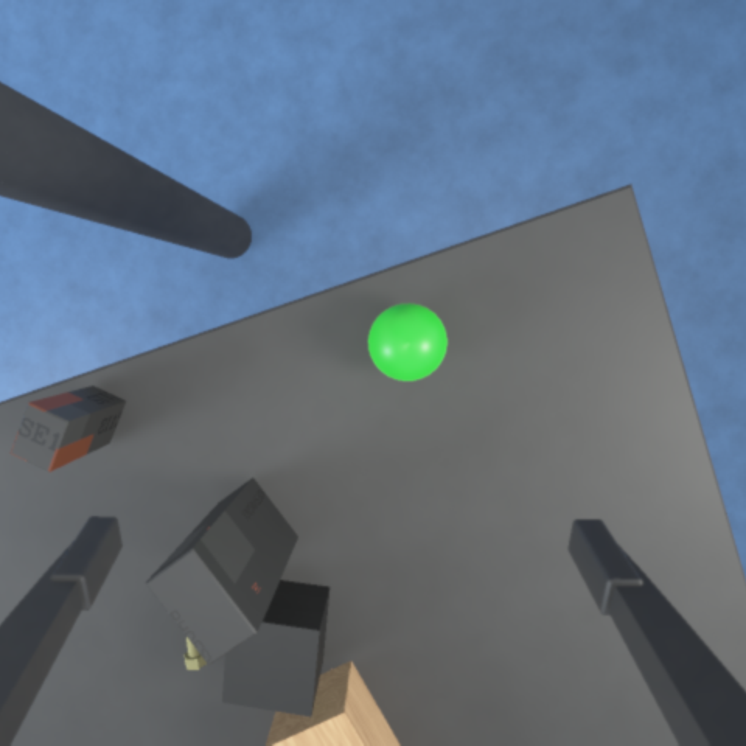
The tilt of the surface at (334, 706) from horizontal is 90°.
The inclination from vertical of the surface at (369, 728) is 0°.
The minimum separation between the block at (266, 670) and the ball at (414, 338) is 136 millimeters.
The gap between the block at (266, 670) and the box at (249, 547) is 11 millimeters.
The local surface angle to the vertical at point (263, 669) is 90°.
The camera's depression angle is 83°.
